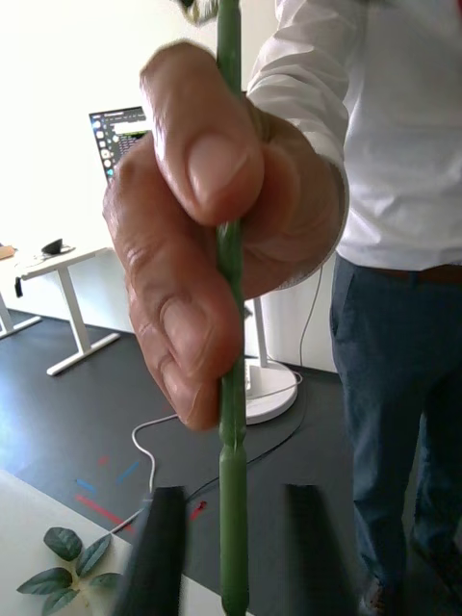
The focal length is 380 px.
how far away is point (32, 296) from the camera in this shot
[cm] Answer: The camera is 353.2 cm from point (32, 296).
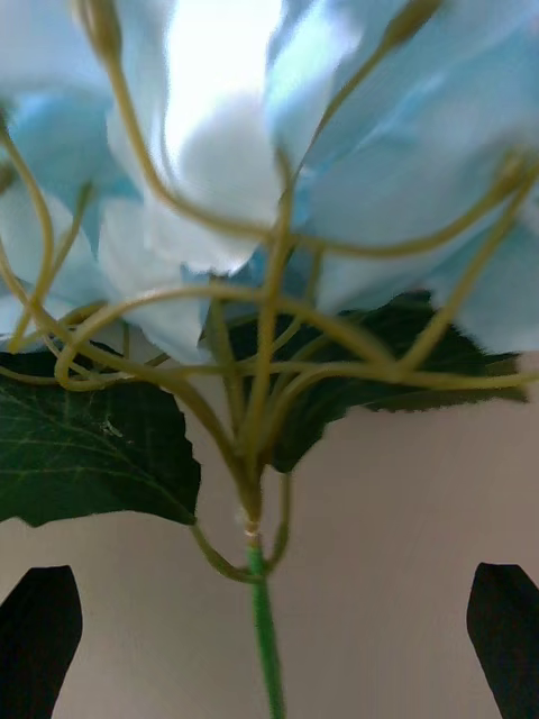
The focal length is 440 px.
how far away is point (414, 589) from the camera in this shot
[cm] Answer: The camera is 12.5 cm from point (414, 589).
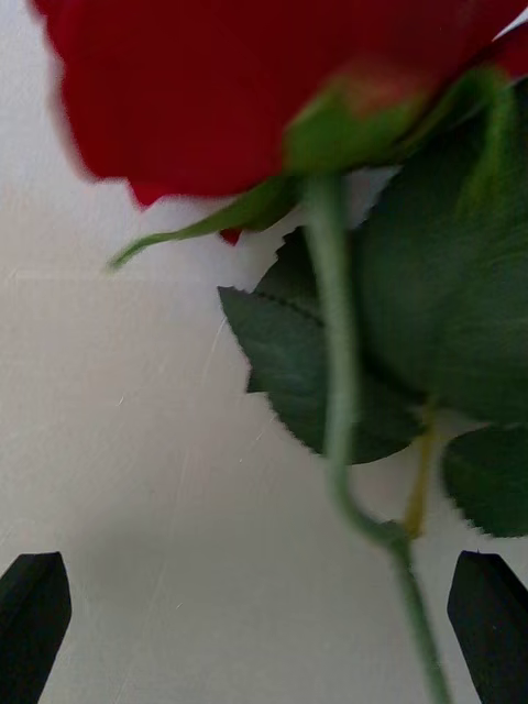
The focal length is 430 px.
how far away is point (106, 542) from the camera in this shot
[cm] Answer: The camera is 11.2 cm from point (106, 542).
